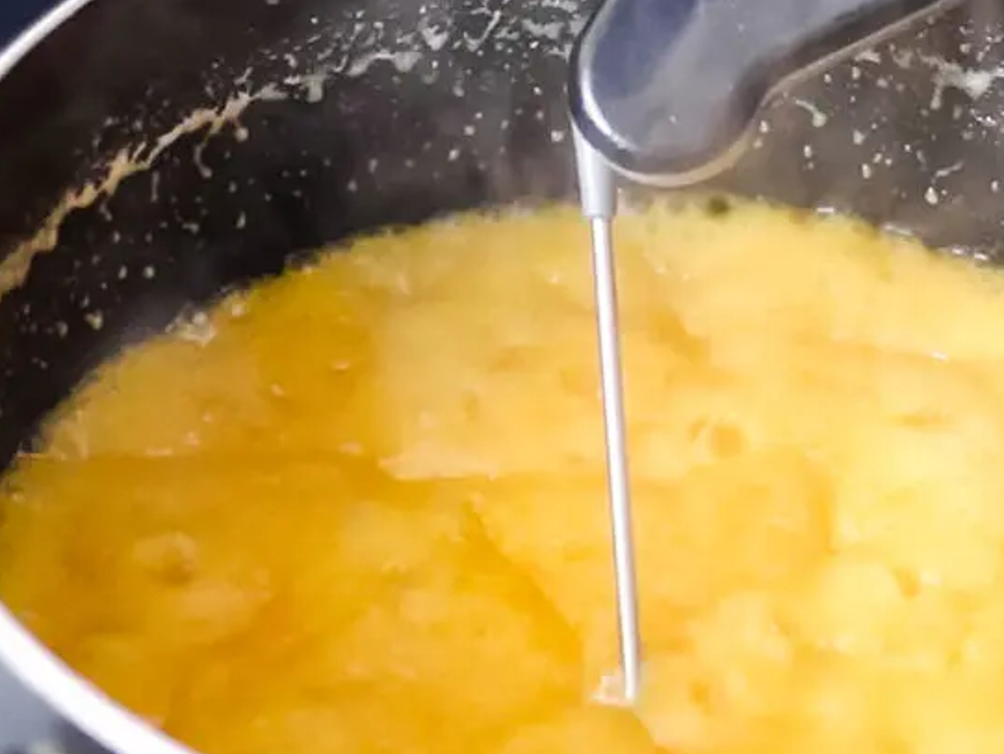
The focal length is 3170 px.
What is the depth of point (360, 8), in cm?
58.7
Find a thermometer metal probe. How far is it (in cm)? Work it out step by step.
Pixel: (615, 411)
Edge pixels: (581, 138), (633, 704)
Span in pixels = sqrt((633 - 581)^2 + (704 - 138)^2) = 568 px
Actual span: about 9.2 cm
Distance from the camera = focal length * actual span / span in pixels = 3170 * 9.2 / 568 = 51.3 cm
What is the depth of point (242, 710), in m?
0.522
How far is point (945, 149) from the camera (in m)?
0.615
